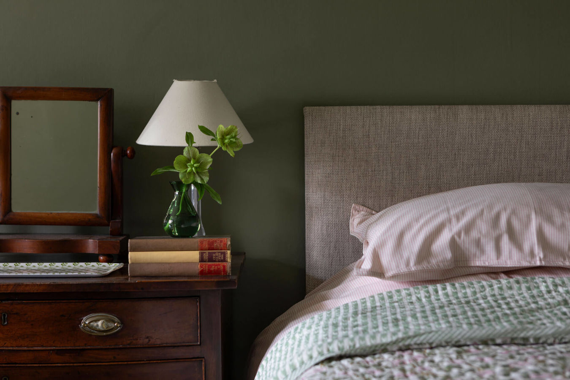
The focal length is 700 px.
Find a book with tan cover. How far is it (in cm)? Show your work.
Position in the image: (179, 256)
Endpoints: (128, 256), (230, 256)
Size in the image = 230 - 128 = 102 px
Real size: about 20.1 cm
Distance from the camera = focal length * real size / size in the image = 700 * 20.1 / 102 = 137.9 cm
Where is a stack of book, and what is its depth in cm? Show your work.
Position in the image: (180, 256)
Endpoints: (128, 256), (230, 255)
Size in the image = sqrt((230 - 128)^2 + (256 - 255)^2) = 102 px
Real size: about 20.1 cm
Distance from the camera = focal length * real size / size in the image = 700 * 20.1 / 102 = 137.9 cm
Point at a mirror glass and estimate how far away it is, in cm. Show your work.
Position in the image: (55, 156)
Endpoints: (52, 101), (55, 210)
Size in the image = sqrt((55 - 52)^2 + (210 - 101)^2) = 109 px
Real size: about 25.0 cm
Distance from the camera = focal length * real size / size in the image = 700 * 25.0 / 109 = 160.6 cm
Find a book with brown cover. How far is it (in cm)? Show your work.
Position in the image: (180, 243)
Endpoints: (128, 244), (229, 243)
Size in the image = sqrt((229 - 128)^2 + (244 - 243)^2) = 101 px
Real size: about 19.9 cm
Distance from the camera = focal length * real size / size in the image = 700 * 19.9 / 101 = 137.9 cm
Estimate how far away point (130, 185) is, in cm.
167.4
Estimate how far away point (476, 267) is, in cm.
134.1
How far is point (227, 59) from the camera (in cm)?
166.1
